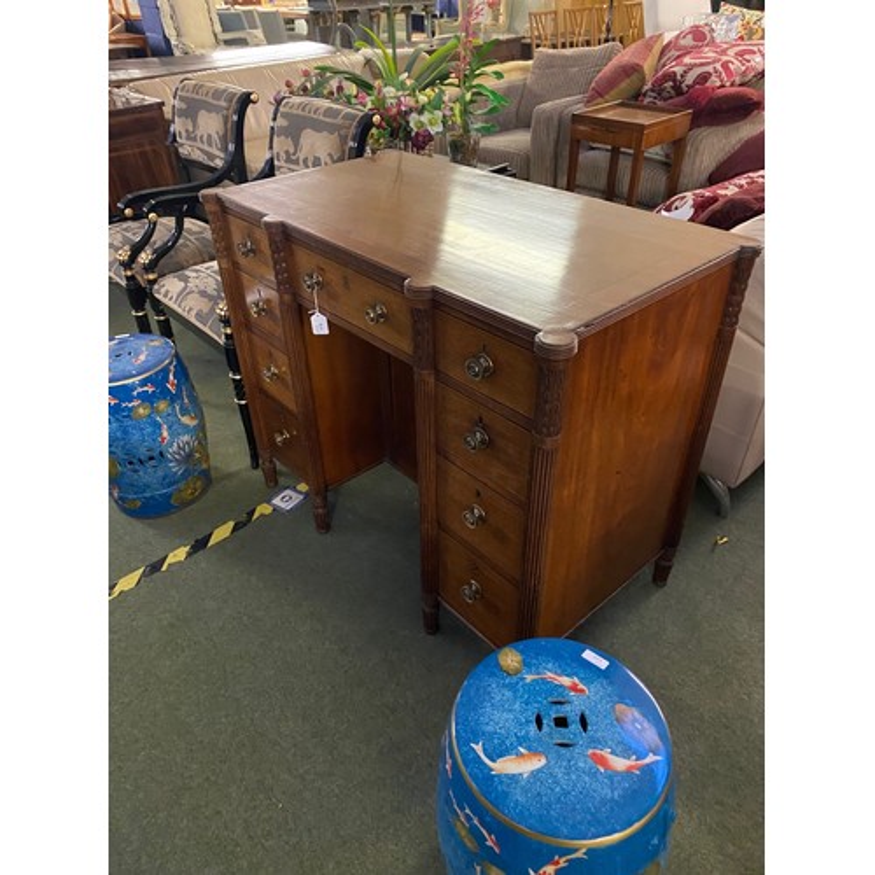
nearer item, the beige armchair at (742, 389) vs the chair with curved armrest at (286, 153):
the beige armchair
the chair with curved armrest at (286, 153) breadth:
55 centimeters
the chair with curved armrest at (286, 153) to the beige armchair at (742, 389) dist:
146 centimeters
